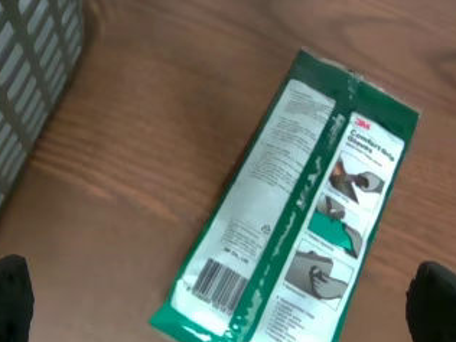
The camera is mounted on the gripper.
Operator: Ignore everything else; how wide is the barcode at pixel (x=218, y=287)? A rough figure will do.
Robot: 36mm
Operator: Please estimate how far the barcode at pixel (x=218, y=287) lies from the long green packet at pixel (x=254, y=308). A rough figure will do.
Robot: 32mm
